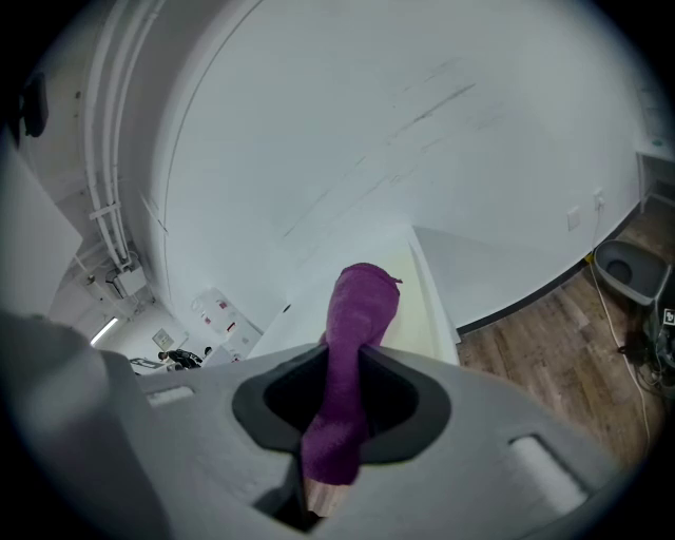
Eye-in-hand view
Operator: What's the depth of the surface at (365, 230) in this frame?
Robot: Judging by eye, the surface at (365, 230) is 66.7 centimetres from the camera.
Operator: Please estimate how far the surface at (365, 230) lies from the surface at (274, 307).
Robot: A straight line from the surface at (365, 230) to the surface at (274, 307) would be 90.2 centimetres long.
Operator: Could you tell me how far apart the surface at (413, 374) and the surface at (258, 156) really are?
Robot: Going straight from the surface at (413, 374) to the surface at (258, 156) covers 90.6 centimetres.
Operator: At what distance from the camera does the surface at (274, 307) appear?
Robot: From the lens, the surface at (274, 307) is about 115.3 centimetres away.
